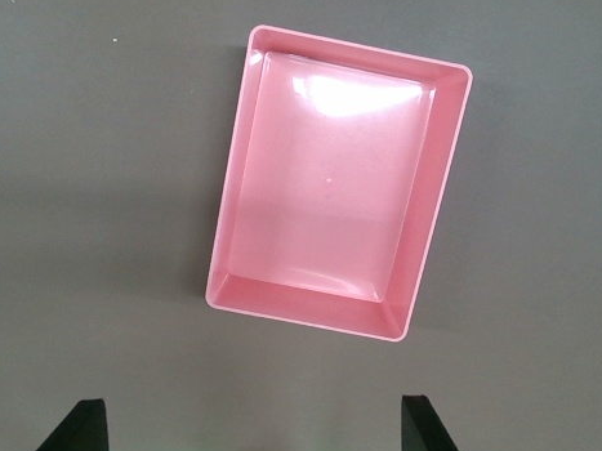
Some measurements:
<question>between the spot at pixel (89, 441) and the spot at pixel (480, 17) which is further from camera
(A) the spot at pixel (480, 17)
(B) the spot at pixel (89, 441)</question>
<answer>A</answer>
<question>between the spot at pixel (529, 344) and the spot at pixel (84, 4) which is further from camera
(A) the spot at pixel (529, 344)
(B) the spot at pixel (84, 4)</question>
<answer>A</answer>
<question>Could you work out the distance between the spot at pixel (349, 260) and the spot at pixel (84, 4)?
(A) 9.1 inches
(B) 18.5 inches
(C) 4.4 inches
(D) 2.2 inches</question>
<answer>B</answer>
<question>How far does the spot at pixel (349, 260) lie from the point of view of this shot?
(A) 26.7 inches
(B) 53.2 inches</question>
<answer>A</answer>
